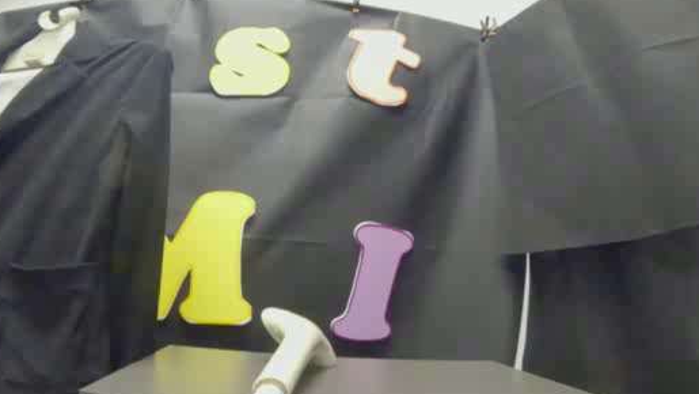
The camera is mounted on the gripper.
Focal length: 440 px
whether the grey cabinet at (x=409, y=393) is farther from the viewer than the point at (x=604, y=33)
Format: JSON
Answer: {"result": false}
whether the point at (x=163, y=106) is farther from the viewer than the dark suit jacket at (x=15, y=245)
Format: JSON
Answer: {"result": true}
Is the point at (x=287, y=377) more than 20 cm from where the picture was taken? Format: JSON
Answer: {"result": true}
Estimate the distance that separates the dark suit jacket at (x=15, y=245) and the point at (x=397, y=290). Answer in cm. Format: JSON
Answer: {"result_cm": 84.2}
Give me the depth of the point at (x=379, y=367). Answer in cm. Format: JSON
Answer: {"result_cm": 57.9}
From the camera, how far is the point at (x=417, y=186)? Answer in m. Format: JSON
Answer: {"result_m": 1.072}
